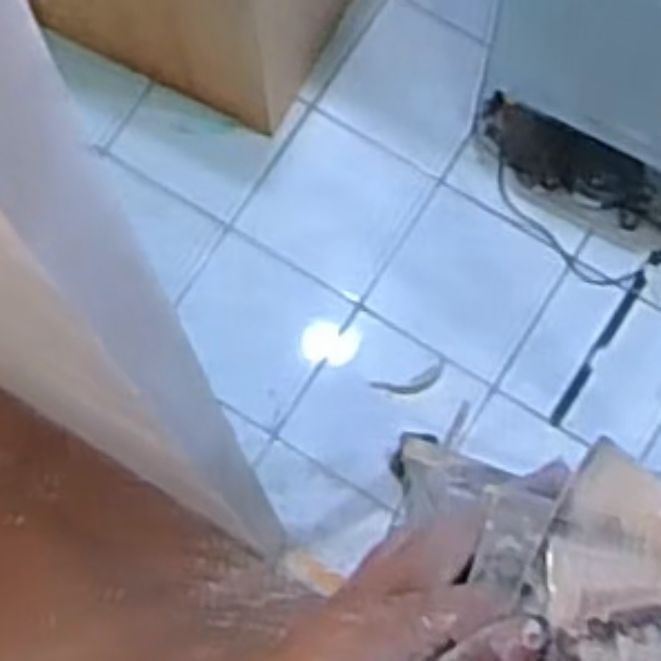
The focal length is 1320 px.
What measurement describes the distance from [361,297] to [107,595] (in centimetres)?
73.9

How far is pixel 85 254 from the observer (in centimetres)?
269.2

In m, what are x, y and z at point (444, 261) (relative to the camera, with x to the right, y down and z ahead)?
(0.218, -0.132, 2.540)

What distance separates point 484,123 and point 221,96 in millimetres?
494

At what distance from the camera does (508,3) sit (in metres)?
2.391

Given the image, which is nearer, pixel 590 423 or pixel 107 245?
pixel 590 423

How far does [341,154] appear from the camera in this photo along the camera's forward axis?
8.554 ft

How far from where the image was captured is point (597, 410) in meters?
2.383

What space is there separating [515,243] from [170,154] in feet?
2.307

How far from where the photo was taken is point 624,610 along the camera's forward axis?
0.427 meters

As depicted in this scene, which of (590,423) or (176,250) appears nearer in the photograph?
(590,423)

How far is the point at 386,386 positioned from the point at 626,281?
1.601 feet

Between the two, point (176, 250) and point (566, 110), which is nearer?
point (566, 110)

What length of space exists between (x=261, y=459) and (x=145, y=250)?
53.3 cm

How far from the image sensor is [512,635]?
0.424 meters

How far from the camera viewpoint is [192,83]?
247.5 cm

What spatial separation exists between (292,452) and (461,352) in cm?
37.0

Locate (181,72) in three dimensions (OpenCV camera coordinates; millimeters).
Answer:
(-273, -473, 2417)

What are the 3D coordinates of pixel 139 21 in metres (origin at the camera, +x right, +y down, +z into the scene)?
(-0.325, -0.525, 2.239)

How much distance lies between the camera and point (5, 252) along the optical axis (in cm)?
250.1

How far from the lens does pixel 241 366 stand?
2599mm
